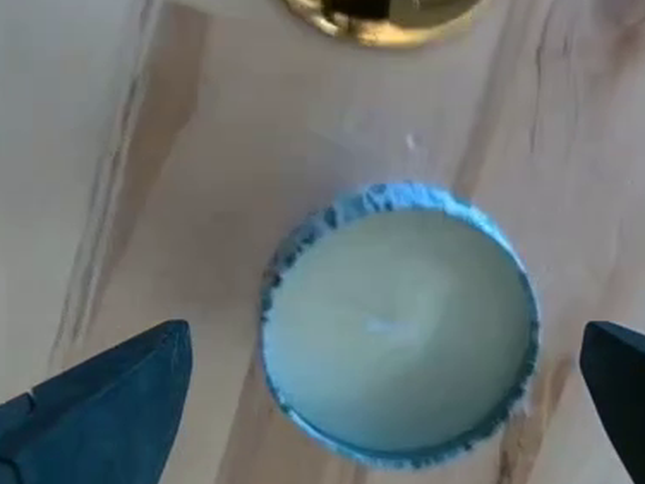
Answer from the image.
To pick up the small white candle cup, how wide is it across?

59 mm.

Compute the depth of the small white candle cup in camera coordinates.

123 mm.

